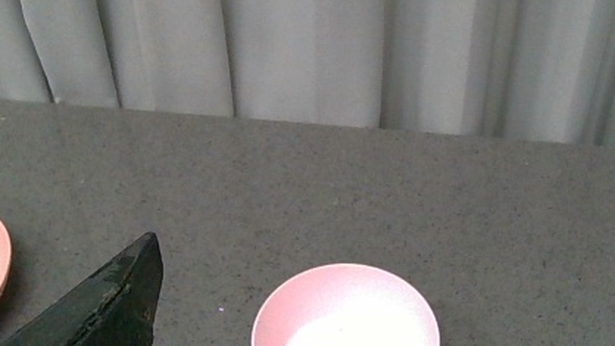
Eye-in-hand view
Give the sideways, vertical and forward/back distances from the fingertips to the bowl at x=346, y=336. [cm] Round it. Answer in a sentence.

Along the gripper's own axes, the bowl at x=346, y=336 is offset from the fingertips by 1 cm to the left, 28 cm down and 21 cm forward.

